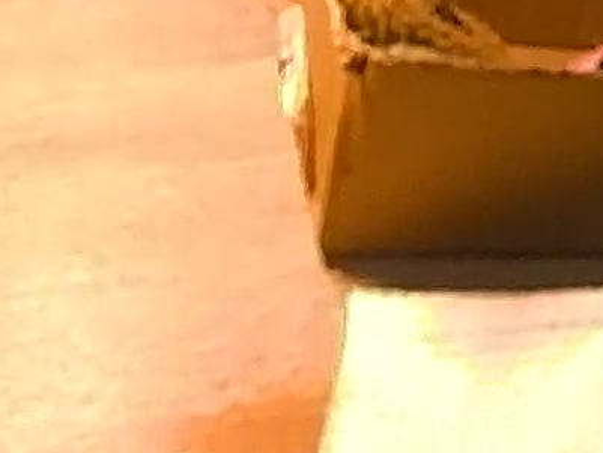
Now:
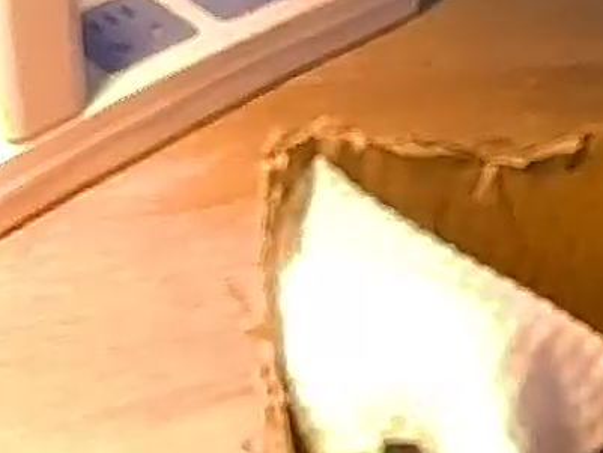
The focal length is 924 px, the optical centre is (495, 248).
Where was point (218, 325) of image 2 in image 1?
[262, 25]
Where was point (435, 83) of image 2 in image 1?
out of view
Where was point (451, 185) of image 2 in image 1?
out of view
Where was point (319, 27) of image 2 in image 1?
out of view
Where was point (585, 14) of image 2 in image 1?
out of view
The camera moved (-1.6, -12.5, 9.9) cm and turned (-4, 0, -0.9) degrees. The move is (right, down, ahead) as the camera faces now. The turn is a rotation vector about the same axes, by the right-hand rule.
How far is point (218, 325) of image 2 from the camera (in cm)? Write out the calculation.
Match in image 1: (262, 25)
Lens distortion: too large to triangulate
Estimated depth ≈ 22.1 cm
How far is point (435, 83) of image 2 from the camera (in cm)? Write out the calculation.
Match in image 1: out of view, so can't triangulate
Estimated depth ≈ 31.1 cm
